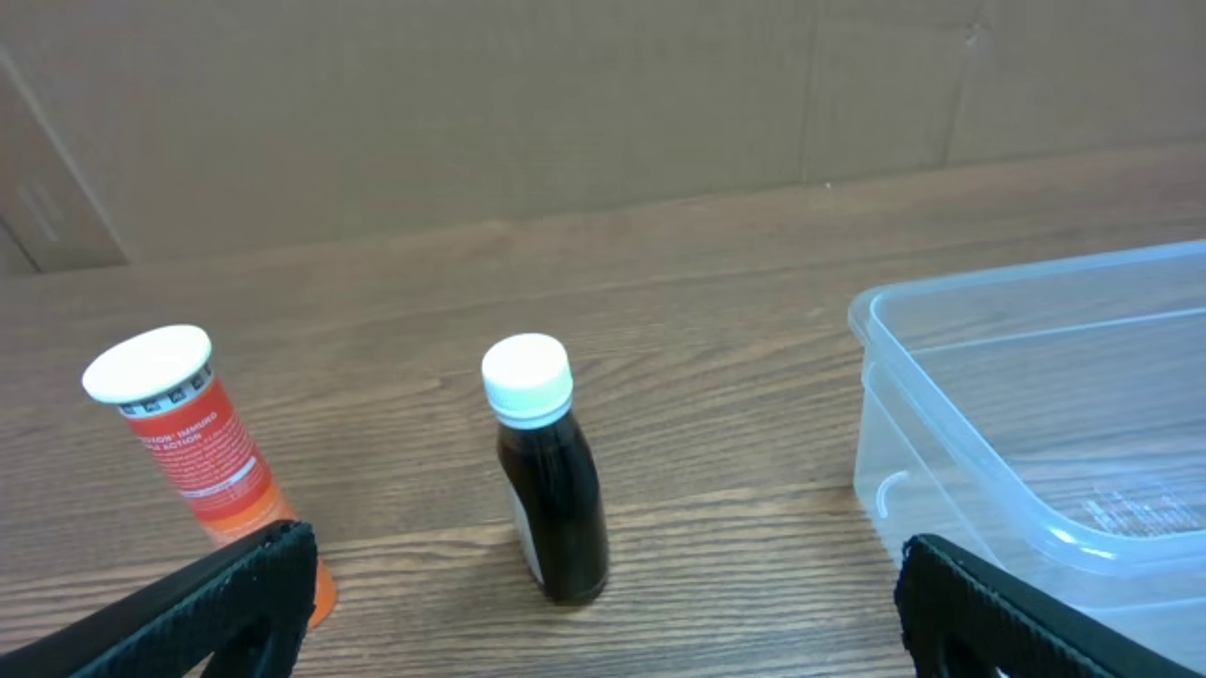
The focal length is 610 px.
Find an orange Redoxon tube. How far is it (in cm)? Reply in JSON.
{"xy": [147, 377], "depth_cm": 18.0}
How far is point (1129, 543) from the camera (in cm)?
14.7
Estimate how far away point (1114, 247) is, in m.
0.447
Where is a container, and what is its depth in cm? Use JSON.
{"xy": [1031, 434], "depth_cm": 29.0}
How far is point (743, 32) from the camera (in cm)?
52.3
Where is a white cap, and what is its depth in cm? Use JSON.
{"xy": [524, 364], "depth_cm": 20.5}
